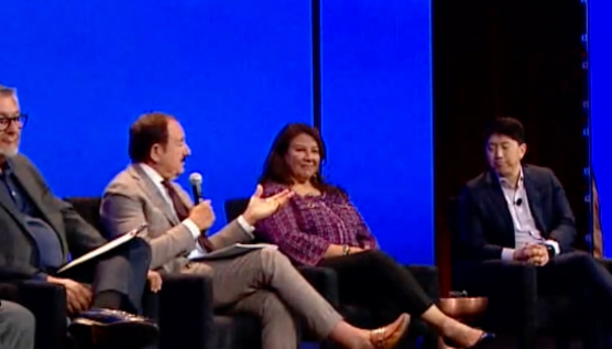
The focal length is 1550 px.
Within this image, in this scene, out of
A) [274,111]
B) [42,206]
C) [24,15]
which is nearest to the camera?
[42,206]

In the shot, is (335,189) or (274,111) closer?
(335,189)

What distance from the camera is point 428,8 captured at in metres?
7.84

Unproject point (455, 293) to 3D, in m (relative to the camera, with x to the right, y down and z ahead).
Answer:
(0.56, 0.44, 5.85)

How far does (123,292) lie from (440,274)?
14.9 ft

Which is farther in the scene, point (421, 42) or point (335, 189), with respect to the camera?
point (421, 42)

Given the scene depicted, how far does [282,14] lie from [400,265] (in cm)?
188

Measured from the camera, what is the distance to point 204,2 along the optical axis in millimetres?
6218

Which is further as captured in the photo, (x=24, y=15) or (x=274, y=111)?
(x=274, y=111)

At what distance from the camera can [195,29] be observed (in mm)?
6149

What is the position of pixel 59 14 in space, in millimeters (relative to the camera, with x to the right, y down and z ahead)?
(-873, -568, 5484)

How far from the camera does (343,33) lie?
280 inches

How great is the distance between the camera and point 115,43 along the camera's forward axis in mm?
5738

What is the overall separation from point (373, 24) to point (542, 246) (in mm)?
1878

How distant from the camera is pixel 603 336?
18.8 feet

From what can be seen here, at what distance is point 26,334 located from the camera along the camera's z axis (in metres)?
3.81

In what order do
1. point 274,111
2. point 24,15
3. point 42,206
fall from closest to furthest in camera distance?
point 42,206, point 24,15, point 274,111

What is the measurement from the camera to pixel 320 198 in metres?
5.50

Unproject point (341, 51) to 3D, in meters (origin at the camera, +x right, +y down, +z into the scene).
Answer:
(0.16, -0.56, 7.09)

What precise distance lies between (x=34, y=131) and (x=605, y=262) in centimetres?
230

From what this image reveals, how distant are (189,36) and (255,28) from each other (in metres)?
0.47

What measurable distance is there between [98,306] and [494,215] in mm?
2224

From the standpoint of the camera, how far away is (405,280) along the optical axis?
519 cm
